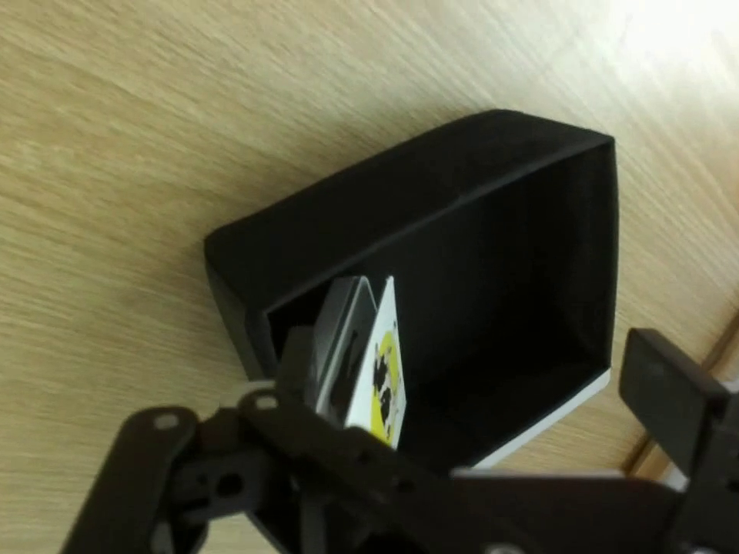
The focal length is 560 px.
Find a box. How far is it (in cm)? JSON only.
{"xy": [499, 348], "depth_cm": 33.3}
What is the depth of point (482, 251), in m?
0.307
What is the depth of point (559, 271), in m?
0.300
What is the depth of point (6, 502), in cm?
23.7
